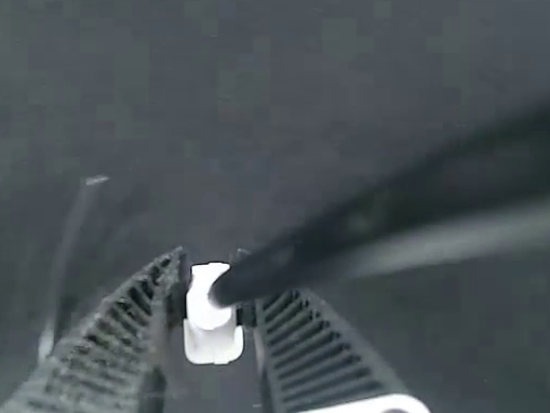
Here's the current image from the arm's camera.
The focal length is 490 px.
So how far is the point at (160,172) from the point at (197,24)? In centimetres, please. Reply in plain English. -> Around 8 centimeters.
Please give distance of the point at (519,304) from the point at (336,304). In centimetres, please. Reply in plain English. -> Approximately 9 centimeters.
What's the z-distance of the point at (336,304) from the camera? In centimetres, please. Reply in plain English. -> 22 centimeters.
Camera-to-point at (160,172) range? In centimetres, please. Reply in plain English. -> 22 centimeters or so.
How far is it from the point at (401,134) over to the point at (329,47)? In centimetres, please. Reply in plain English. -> The distance is about 6 centimeters.
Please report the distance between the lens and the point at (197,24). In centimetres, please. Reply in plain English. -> The depth is 24 centimeters.
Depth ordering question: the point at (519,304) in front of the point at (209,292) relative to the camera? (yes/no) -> no
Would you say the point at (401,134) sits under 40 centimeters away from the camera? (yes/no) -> yes
